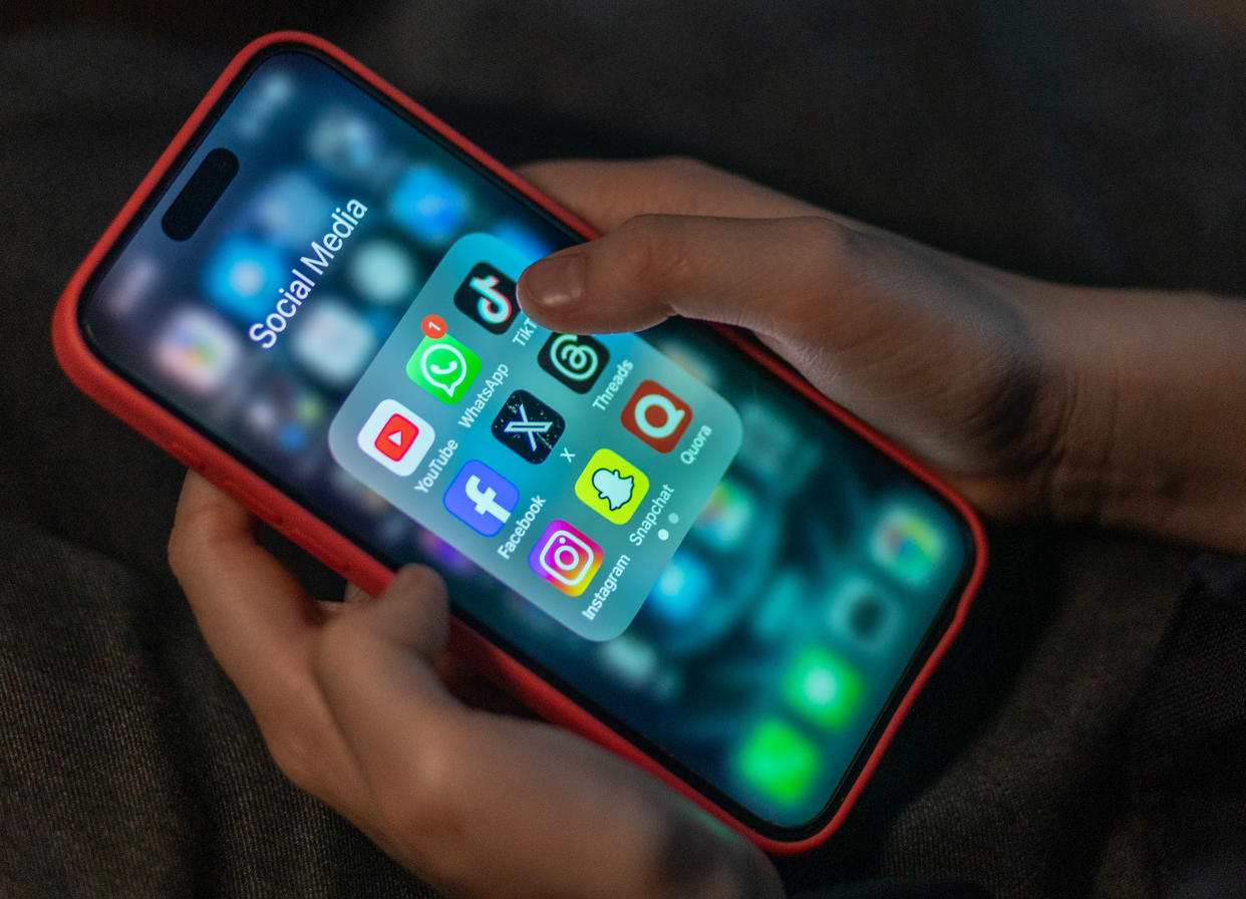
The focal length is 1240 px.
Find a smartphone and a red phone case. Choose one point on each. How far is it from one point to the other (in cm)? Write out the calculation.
Smartphone: pixel (521, 444), depth ≈ 21.6 cm
Red phone case: pixel (366, 563), depth ≈ 20.6 cm
Offset across the image ≈ 3.2 cm
Depth offset = 21.6 - 20.6 = 1.0 cm
Distance = √(offset across the image² + depth offset²) = √(3.2² + 1.0²) = 3.4 cm
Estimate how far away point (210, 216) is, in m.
0.208
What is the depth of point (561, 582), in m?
0.213
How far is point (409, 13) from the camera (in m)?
0.268
